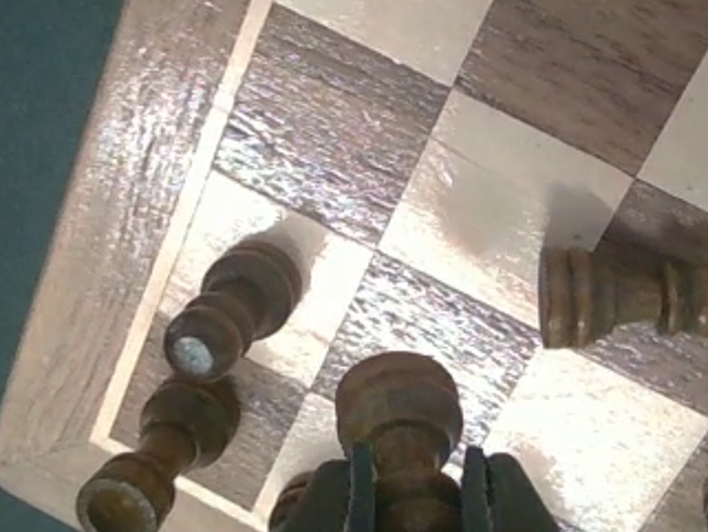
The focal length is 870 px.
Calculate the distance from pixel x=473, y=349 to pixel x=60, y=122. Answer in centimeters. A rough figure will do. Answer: about 10 centimeters
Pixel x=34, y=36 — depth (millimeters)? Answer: about 170 millimeters
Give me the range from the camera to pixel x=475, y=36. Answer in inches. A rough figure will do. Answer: about 5 inches
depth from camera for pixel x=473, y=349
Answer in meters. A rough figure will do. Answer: about 0.14 meters
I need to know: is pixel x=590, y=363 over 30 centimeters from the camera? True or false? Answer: false
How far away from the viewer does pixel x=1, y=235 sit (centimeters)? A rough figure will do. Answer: about 19 centimeters
